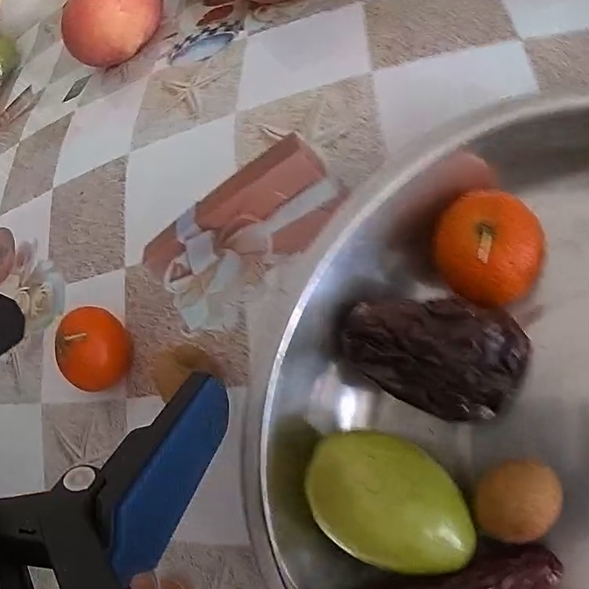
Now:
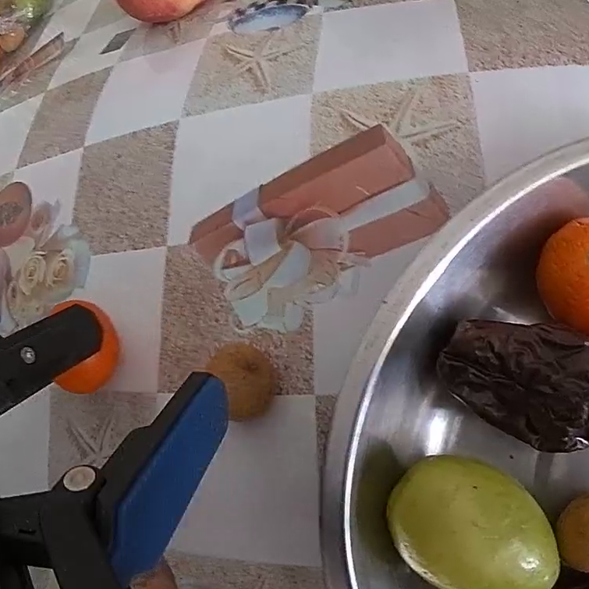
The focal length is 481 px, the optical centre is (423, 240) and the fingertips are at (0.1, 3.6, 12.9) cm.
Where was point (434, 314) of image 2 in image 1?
[332, 299]
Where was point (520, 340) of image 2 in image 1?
[408, 314]
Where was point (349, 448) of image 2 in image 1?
[261, 430]
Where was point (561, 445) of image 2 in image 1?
[461, 413]
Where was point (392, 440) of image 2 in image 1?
[309, 419]
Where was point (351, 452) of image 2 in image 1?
[263, 434]
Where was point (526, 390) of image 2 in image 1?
[418, 362]
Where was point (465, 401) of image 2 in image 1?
[370, 377]
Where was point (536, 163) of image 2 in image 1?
[414, 146]
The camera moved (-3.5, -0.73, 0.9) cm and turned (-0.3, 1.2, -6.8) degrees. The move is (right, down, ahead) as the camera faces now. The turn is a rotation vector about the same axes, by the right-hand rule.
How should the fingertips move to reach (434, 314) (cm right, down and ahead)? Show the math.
In image 1: (332, 299)
Lens distortion: small
Corrected for the turn = (332, 299) rotated by (0.3, -1.2, 6.8) degrees = (315, 285)
Parallax in x = 315 - 434 = -119 px
Pixels from centre = 315 - 423 = -108 px
Depth = (focal length · move right - pixels from centre · move ahead) / parallax = (481 · (-3.5) - (-108) · 0.9) / (-119) = (-1683.5 - (-97.2)) / (-119) = -1586.3 / (-119) = 13.3 cm
Right of the camera = (x - centre x) · depth / focal length = (434 - 423) · 13.3 / 481 = 0.3 cm
Down from the camera = (y - centre y) · depth / focal length = (314 - 240) · 13.3 / 481 = 2.0 cm
From the fingertips = (right, down, depth) - fingertips = (0.3, 2.0, 13.3) - (0.1, 3.6, 12.9) = (0.2, -1.6, 0.4) cm
Between the fingers? maybe
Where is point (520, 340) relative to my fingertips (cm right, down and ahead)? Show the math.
In image 1: (408, 314)
Lens distortion: small
Corrected for the turn = (408, 314) rotated by (0.3, -1.2, 6.8) degrees = (389, 309)
Parallax in x = 389 - 520 = -131 px
Pixels from centre = 389 - 423 = -34 px
Depth = (focal length · move right - pixels from centre · move ahead) / parallax = (481 · (-3.5) - (-34) · 0.9) / (-131) = (-1683.5 - (-30.6)) / (-131) = -1652.9 / (-131) = 12.6 cm
Right of the camera = (x - centre x) · depth / focal length = (520 - 423) · 12.6 / 481 = 2.5 cm
Down from the camera = (y - centre y) · depth / focal length = (340 - 240) · 12.6 / 481 = 2.6 cm
From the fingertips = (right, down, depth) - fingertips = (2.5, 2.6, 12.6) - (0.1, 3.6, 12.9) = (2.4, -1.0, -0.3) cm
Between the fingers? maybe
